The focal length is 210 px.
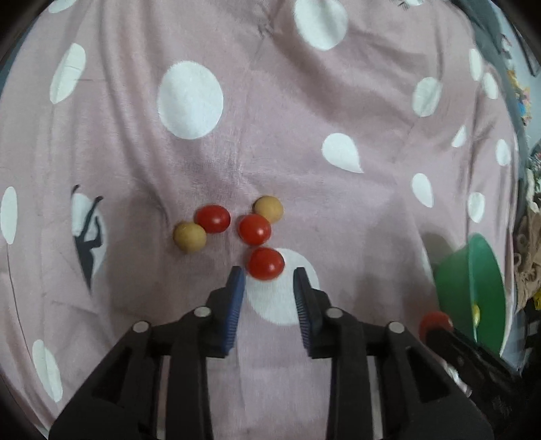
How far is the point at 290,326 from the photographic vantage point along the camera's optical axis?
161 millimetres

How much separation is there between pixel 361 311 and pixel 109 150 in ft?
0.892

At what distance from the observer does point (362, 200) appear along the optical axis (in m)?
0.223

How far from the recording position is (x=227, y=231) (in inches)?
7.40

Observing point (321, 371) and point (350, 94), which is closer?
point (321, 371)

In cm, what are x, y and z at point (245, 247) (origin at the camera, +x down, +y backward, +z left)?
(2.4, -18.6, 2.3)

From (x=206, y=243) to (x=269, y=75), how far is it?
181mm

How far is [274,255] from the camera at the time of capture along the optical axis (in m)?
0.166

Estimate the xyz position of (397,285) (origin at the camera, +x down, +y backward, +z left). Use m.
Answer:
(0.072, -0.196, -0.142)

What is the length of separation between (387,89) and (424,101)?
0.080m

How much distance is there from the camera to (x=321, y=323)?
7.2 centimetres

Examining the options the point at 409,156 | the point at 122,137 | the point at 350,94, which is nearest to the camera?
the point at 122,137

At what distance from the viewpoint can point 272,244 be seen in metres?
0.193

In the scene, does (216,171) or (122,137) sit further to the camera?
(216,171)

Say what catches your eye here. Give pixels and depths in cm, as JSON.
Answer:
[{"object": "pink polka-dot bedsheet", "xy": [304, 217], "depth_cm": 21.4}]

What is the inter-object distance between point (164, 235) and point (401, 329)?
0.546 feet

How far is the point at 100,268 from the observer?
101 mm

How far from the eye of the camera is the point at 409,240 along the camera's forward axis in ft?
0.669
